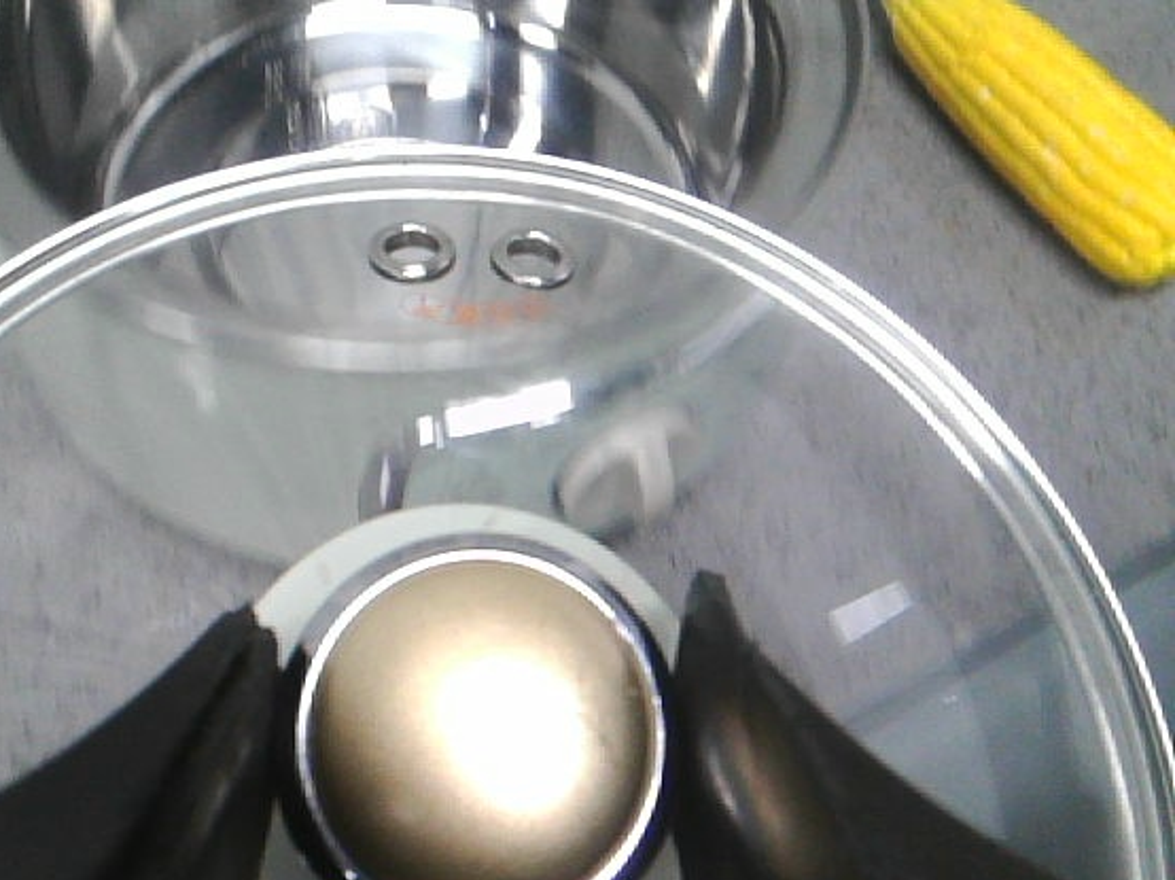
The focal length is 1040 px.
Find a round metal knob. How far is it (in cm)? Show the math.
Position in the image: (484, 736)
Opposite edges: (300, 740), (662, 740)
Size in the image = 662 − 300 = 362 px
Physical size ≈ 3.7 cm
Distance from the camera = focal length × physical size / size in the image = 1040 × 3.7 / 362 = 10.6 cm
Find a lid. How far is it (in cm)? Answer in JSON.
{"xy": [22, 425], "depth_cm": 35.0}
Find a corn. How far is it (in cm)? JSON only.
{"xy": [1059, 128], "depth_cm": 39.6}
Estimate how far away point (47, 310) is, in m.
0.20
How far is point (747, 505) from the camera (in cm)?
35.1
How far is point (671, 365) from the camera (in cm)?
23.6
